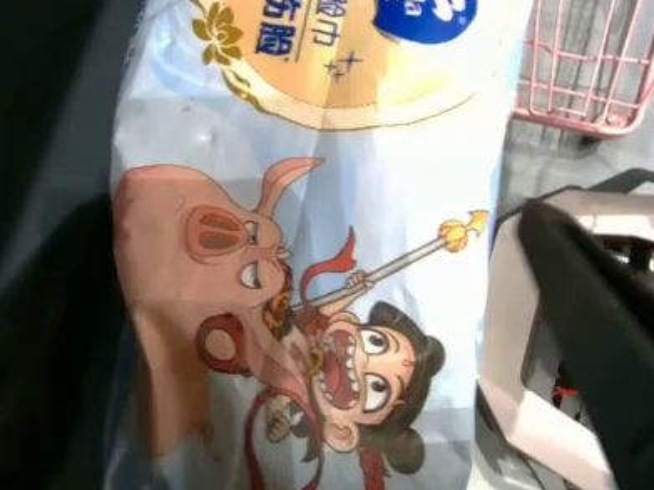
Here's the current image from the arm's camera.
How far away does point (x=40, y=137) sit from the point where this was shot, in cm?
approx. 20.1 cm

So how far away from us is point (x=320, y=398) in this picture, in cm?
approx. 8.4 cm

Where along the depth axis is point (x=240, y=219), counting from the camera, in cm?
approx. 8.5 cm

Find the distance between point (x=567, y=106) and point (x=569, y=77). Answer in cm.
approx. 6.3 cm

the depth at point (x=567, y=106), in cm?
approx. 118.9 cm

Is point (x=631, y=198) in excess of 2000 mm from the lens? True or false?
false

